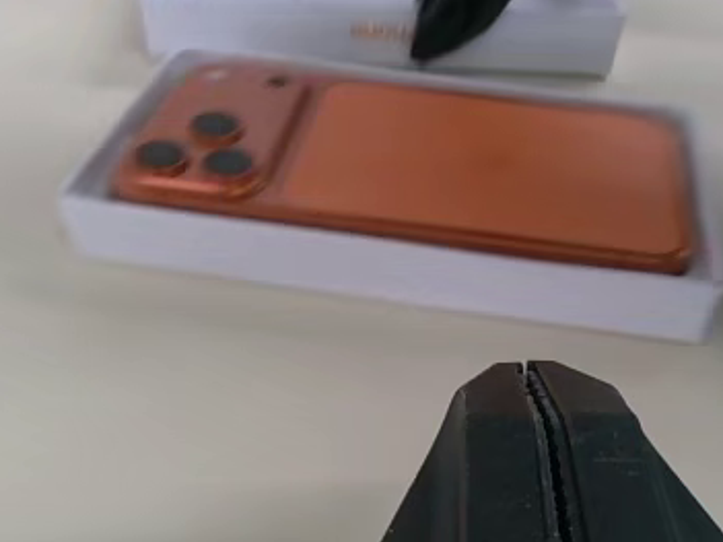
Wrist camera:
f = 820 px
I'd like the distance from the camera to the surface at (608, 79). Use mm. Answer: 332mm
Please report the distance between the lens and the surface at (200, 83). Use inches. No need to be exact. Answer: 10in
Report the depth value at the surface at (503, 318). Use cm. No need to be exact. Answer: 22cm
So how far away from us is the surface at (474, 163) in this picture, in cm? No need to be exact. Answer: 23cm
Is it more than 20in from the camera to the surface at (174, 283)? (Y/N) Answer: N
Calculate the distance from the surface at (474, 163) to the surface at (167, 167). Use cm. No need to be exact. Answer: 8cm
